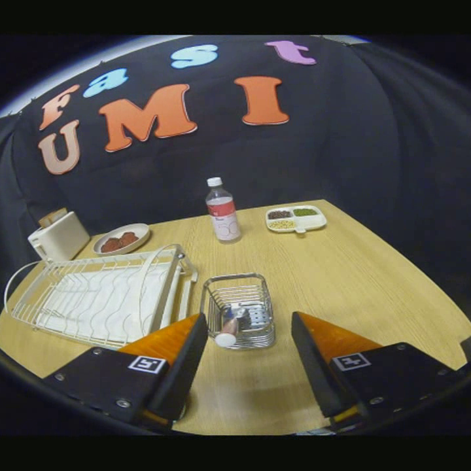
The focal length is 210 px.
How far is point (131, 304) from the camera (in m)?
0.351
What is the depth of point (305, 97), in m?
0.534
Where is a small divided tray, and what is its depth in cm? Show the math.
Location: (292, 223)
Edge pixels: (265, 219), (326, 219)
Apparent span = 326 - 265 = 61 px
Physical span ~ 17.1 cm
Distance from the camera = focal length * physical span / apparent span = 210 * 17.1 / 61 = 58.9 cm
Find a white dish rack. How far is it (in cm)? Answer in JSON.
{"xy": [95, 299], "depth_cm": 36.8}
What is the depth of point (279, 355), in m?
0.241
